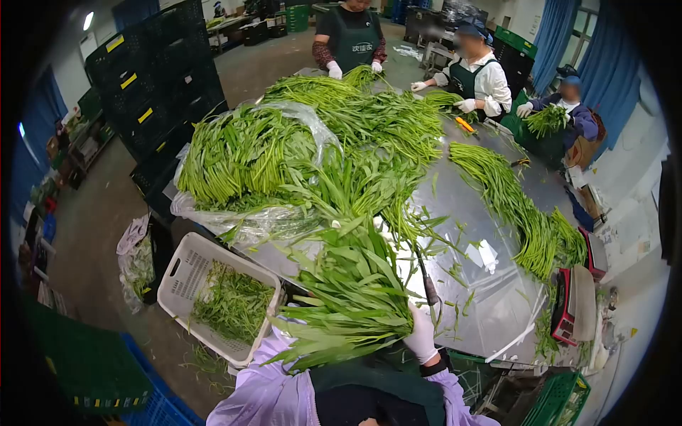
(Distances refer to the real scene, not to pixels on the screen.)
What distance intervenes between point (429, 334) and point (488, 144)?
1.14 m

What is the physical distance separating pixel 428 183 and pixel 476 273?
395 millimetres

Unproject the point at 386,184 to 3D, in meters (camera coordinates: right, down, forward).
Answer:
(0.149, -0.090, 0.746)

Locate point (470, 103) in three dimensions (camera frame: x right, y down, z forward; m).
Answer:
(0.746, -0.630, 1.017)

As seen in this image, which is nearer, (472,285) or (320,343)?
(320,343)

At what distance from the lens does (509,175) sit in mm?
825

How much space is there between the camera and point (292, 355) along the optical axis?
296 mm

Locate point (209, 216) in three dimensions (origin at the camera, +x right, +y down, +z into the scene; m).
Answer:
(-0.468, 0.021, 0.657)

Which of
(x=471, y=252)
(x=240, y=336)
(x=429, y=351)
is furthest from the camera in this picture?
(x=240, y=336)

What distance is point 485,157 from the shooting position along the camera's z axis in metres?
0.83

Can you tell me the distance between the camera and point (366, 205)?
0.67 metres

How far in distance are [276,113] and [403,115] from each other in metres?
0.57

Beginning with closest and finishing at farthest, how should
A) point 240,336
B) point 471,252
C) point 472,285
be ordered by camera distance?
point 472,285, point 471,252, point 240,336

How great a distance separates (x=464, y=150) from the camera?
0.88 meters

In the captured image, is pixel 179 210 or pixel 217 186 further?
pixel 179 210

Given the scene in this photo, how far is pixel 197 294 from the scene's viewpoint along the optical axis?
100.1 centimetres

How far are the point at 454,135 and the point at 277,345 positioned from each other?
1.29m

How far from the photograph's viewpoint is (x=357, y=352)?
0.32 m

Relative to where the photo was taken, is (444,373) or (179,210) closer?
(444,373)

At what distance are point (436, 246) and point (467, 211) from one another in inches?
9.05

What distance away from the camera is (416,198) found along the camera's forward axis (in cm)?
78.1

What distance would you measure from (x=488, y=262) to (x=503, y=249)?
0.372ft

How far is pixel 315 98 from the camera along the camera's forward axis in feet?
2.85
